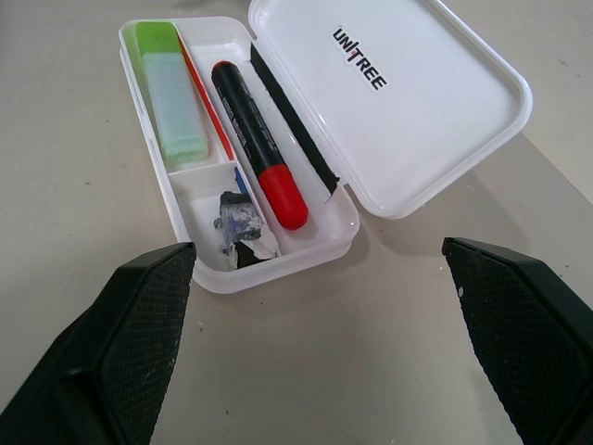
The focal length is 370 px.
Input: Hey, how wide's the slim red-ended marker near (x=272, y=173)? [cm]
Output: 1.7 centimetres, roughly.
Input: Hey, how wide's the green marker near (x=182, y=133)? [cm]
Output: 2.6 centimetres, roughly.
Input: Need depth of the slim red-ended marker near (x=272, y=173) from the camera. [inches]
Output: It's roughly 7.9 inches from the lens.
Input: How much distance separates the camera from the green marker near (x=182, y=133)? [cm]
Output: Around 20.9 centimetres.
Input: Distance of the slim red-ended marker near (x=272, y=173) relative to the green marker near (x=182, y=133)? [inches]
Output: About 2.3 inches.
